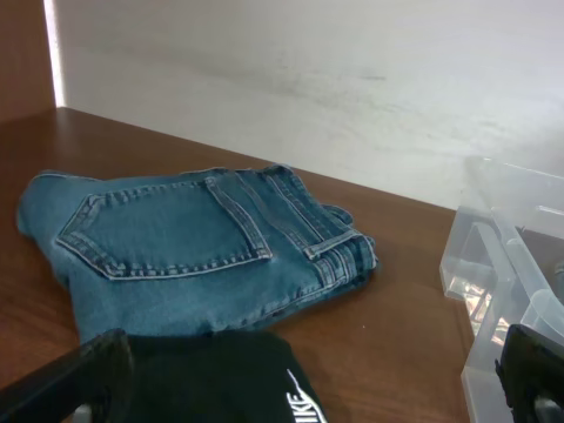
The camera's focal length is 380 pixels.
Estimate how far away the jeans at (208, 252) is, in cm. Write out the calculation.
Real size ~ 26.5 cm
Opposite edges: (46, 257), (372, 248)
Apparent size = sqrt((372 - 46)**2 + (257 - 248)**2) = 326 px
Distance from the camera = focal length * real size / apparent size = 380 * 26.5 / 326 = 30.9 cm
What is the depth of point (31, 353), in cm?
26.3
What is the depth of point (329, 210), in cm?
43.6
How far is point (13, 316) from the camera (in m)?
0.286
